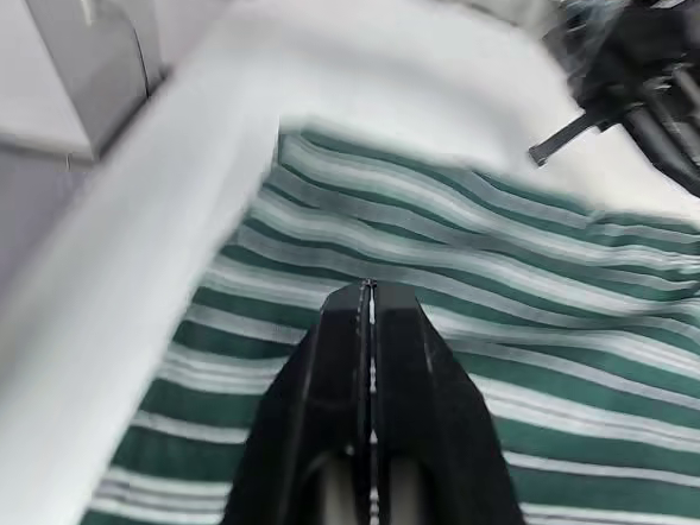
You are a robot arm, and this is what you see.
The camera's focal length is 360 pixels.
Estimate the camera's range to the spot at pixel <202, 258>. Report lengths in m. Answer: roughly 0.175 m
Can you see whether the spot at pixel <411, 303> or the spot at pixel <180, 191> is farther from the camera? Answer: the spot at pixel <180, 191>
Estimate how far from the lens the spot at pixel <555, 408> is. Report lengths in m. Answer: roughly 0.154 m
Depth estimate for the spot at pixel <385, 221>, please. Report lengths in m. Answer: roughly 0.213 m
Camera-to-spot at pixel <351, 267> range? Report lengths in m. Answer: roughly 0.189 m
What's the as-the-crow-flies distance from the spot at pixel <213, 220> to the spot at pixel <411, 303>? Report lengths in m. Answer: roughly 0.146 m
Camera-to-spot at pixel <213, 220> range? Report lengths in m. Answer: roughly 0.191 m
